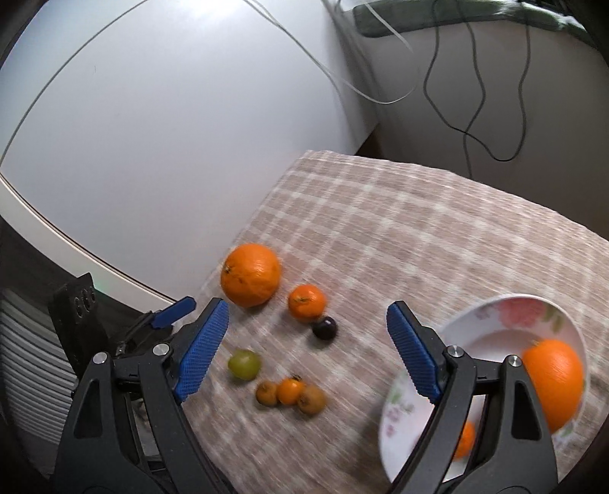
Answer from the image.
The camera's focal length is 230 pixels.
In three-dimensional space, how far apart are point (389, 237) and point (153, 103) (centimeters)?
33.8

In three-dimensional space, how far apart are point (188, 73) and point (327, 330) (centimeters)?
36.3

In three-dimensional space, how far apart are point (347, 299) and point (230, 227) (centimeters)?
23.9

